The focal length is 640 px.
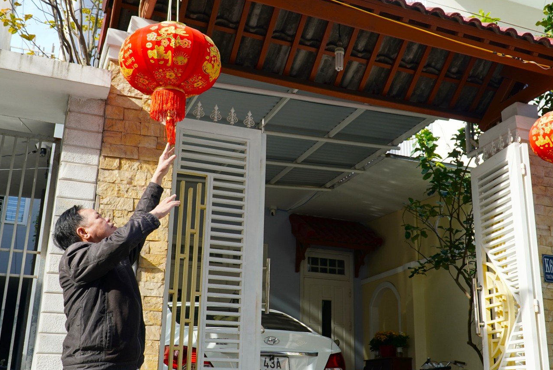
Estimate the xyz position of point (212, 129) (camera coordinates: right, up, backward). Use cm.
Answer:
(-51, 45, -515)

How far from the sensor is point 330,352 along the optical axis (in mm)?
5650

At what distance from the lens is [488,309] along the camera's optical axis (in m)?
5.73

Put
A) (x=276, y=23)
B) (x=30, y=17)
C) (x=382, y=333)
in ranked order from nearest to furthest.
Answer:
(x=276, y=23)
(x=30, y=17)
(x=382, y=333)

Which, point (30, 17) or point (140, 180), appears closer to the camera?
point (140, 180)

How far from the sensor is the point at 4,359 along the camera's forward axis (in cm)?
1159

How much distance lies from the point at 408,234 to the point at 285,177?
202 centimetres

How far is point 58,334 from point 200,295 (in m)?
1.07

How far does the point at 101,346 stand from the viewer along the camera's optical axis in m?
2.73

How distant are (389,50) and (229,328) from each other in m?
2.90

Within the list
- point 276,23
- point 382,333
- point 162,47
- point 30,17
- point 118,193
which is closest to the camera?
point 162,47

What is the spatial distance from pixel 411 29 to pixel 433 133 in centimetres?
678

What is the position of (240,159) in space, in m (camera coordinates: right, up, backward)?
(-0.30, 0.21, -5.22)

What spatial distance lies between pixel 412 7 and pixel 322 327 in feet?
24.7

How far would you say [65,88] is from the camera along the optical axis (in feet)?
14.9

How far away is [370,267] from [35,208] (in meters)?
5.89

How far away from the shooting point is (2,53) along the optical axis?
172 inches

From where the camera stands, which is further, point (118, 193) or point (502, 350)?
point (502, 350)

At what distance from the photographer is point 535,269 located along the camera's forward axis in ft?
17.6

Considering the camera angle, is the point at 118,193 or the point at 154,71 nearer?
the point at 154,71

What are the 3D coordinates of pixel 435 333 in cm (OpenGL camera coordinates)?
(247, -230, -984)

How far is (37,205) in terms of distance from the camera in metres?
10.2

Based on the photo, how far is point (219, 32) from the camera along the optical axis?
554 centimetres
